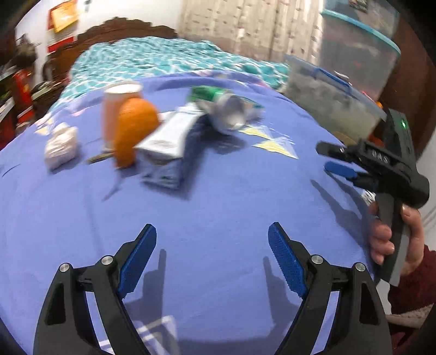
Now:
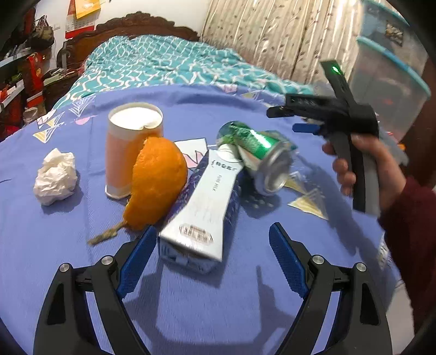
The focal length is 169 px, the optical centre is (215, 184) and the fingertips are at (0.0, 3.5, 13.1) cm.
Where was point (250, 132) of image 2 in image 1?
[206, 88]
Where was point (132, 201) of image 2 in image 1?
[119, 139]
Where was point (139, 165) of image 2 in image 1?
[123, 114]
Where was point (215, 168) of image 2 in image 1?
[181, 114]
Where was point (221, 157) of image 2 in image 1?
[186, 109]
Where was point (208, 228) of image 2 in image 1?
[171, 140]
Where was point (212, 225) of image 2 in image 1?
[174, 139]
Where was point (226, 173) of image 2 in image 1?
[189, 116]
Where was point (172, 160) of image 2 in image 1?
[146, 109]
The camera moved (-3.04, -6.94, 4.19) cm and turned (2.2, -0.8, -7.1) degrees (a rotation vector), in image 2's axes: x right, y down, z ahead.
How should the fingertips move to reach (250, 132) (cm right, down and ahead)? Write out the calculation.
Match in image 1: (206, 88)
Lens distortion: too large to triangulate
Depth by eye ≈ 16.9 cm
Right of the camera ≈ 3.6 cm
Down from the camera ≈ -5.5 cm
From the fingertips = (right, down, depth) − fingertips = (3.6, -5.5, 16.9) − (0.0, 3.5, 13.1) = (3.6, -9.0, 3.8) cm
Is that point where the fingertips would close? no
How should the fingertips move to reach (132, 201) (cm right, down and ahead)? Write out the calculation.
Match in image 1: (119, 139)
Lens distortion: too large to triangulate
Depth by eye ≈ 11.7 cm
Right of the camera ≈ -6.4 cm
Down from the camera ≈ 1.3 cm
From the fingertips = (right, down, depth) − fingertips = (-6.4, 1.3, 11.7) − (0.0, 3.5, 13.1) = (-6.4, -2.2, -1.4) cm
Is that point where the fingertips would close? no
